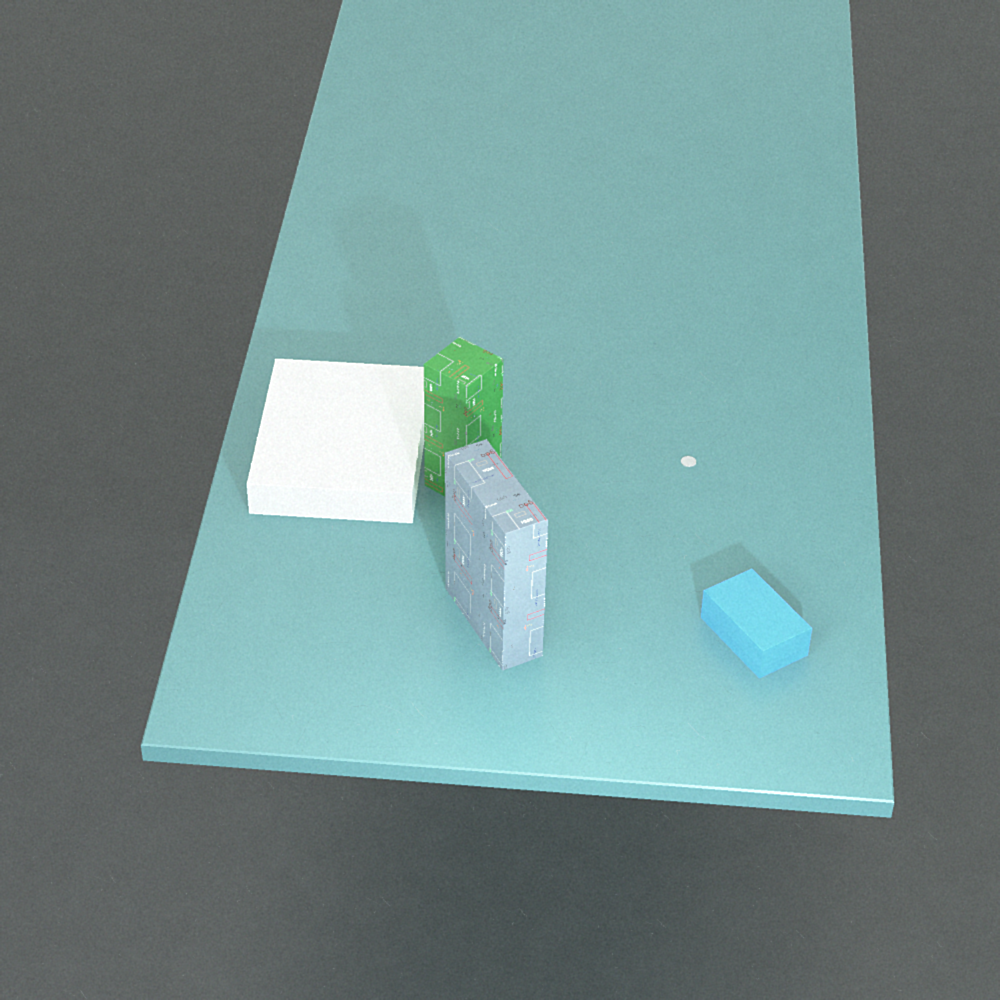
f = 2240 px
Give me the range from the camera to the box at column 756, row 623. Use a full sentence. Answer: The box at column 756, row 623 appears at a camera distance of 2.67 meters.
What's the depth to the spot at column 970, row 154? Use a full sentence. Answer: Seen from the camera, the spot at column 970, row 154 lies at a depth of 5.15 meters.
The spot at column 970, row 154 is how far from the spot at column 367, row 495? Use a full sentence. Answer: The segment joining the spot at column 367, row 495 and the spot at column 970, row 154 has a length of 2.75 meters.
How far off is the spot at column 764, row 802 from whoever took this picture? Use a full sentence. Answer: Looking through the camera, the spot at column 764, row 802 is about 2.55 meters away.
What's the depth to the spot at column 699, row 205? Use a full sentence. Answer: Measured from the camera, the spot at column 699, row 205 is 3.39 meters away.
